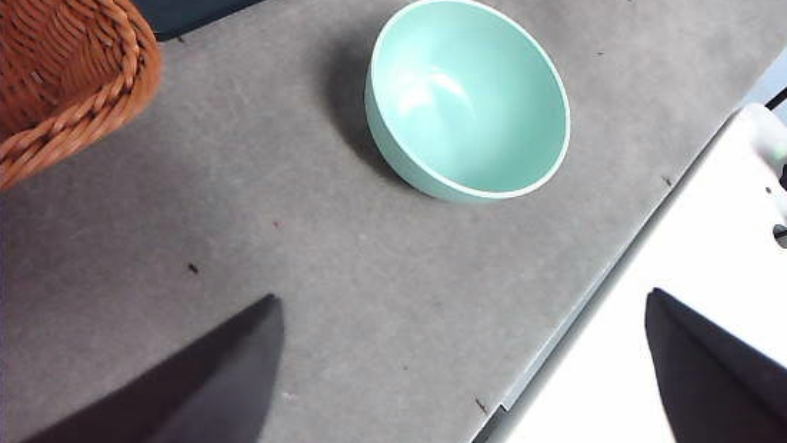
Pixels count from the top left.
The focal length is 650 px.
How much farther forward along the approach axis is the brown wicker basket at (79, 56) than the fingertips? In millimetres, please. -> roughly 169 mm
How should I move, left or right, to get my gripper in line with the brown wicker basket at (79, 56)? -> left
